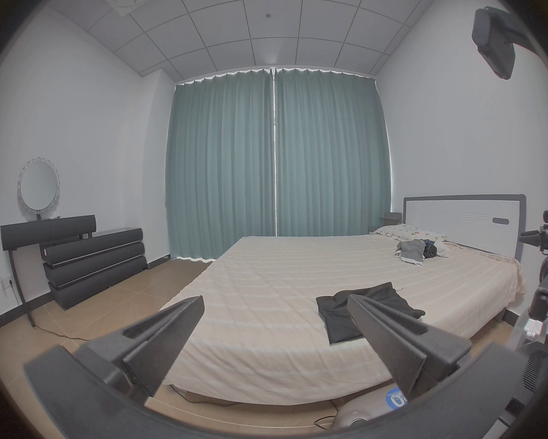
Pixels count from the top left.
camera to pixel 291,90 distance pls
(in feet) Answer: ~6.1 ft
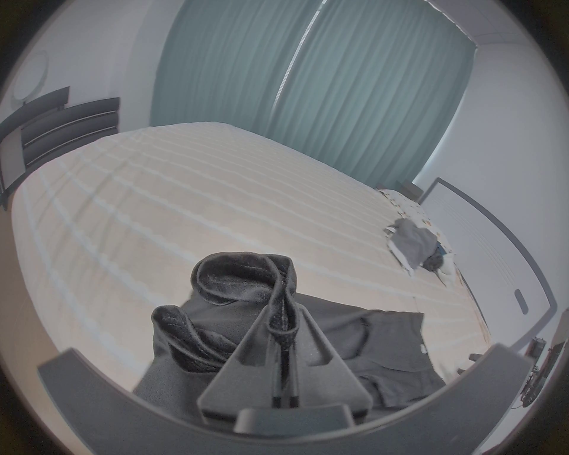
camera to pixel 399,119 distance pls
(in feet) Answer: ~3.5 ft
